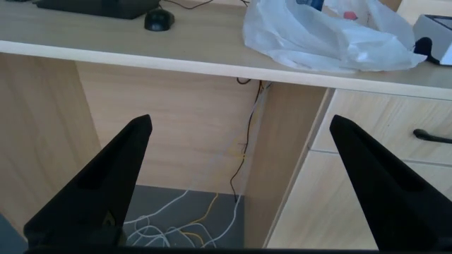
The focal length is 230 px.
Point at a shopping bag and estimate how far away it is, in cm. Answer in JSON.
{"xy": [332, 32], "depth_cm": 29.6}
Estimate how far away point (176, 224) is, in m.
1.124
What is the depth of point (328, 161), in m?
0.460
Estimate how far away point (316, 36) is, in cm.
32.4
